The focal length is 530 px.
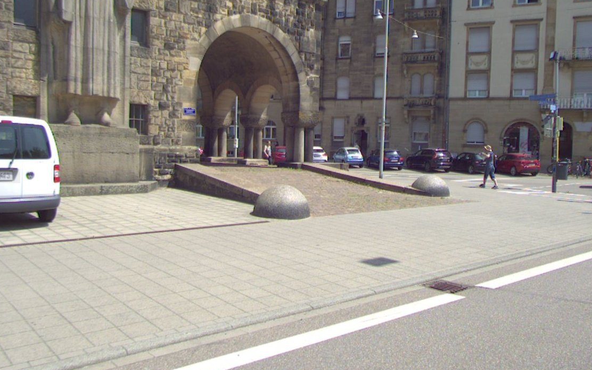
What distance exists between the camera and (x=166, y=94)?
16.0m

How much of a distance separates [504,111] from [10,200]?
40.4 metres

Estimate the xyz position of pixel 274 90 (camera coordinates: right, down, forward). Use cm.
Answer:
(-91, -385, 2223)

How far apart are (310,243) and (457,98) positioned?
3829cm

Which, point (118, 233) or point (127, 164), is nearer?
point (118, 233)

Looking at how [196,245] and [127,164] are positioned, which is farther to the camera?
[127,164]

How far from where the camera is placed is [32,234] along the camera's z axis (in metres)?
8.30

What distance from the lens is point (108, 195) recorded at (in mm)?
13491

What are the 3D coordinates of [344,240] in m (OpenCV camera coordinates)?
(0.81, 0.89, 8.93)

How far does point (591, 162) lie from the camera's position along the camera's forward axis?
121 ft

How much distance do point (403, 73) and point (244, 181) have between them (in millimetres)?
34106

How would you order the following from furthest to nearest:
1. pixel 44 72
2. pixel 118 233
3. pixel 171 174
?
pixel 171 174 > pixel 44 72 > pixel 118 233

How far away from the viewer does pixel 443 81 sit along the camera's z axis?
44.0 meters

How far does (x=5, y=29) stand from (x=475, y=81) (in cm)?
3771

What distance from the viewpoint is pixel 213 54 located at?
22.4 metres

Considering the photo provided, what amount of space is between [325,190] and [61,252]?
31.7 feet

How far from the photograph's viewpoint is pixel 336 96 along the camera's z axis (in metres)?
48.0

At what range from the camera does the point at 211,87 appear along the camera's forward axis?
23.9 m

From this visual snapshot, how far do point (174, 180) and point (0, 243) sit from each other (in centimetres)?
861

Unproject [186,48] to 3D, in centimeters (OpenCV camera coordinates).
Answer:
(-344, -410, 1630)

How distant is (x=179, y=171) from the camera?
16010mm

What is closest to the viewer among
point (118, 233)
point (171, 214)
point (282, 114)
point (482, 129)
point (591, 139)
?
point (118, 233)

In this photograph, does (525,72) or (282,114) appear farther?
(525,72)
